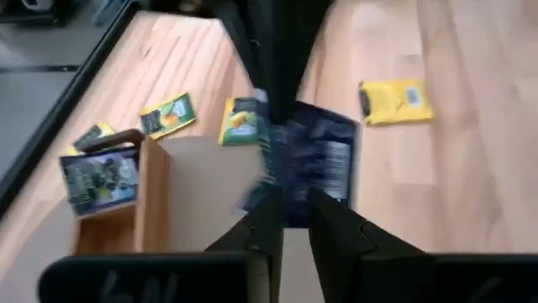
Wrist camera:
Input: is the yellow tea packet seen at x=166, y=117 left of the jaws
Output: Yes.
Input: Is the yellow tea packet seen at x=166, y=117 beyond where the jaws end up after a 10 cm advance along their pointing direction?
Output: Yes.
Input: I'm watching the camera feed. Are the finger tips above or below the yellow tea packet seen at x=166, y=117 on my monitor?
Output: Below.
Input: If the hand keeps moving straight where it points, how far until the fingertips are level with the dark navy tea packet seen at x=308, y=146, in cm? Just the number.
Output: 2.7
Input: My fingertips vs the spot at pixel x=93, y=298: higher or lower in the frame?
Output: Higher.
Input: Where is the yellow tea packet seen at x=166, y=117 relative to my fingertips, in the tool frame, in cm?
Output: left 15.9 / down 2.7 / forward 28.2
